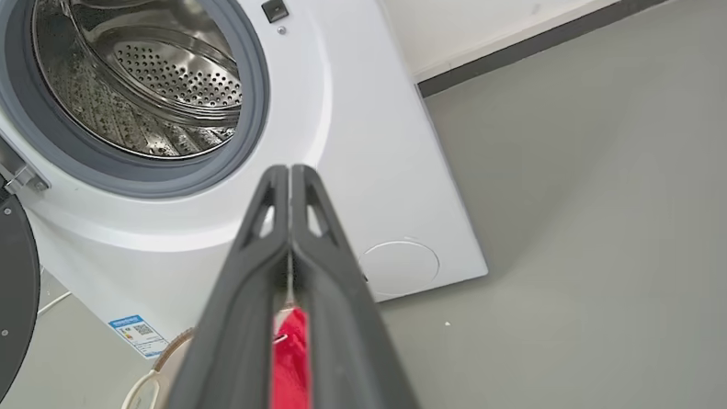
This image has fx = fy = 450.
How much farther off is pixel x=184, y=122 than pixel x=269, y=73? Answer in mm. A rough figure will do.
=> Looks like 393 millimetres.
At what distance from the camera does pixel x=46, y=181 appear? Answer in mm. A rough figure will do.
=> Looks like 564 millimetres.
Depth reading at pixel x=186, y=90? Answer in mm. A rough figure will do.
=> I'd estimate 880 millimetres.
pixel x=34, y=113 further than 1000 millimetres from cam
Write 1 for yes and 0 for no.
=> 0
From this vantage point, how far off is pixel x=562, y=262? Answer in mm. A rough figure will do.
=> I'd estimate 704 millimetres.
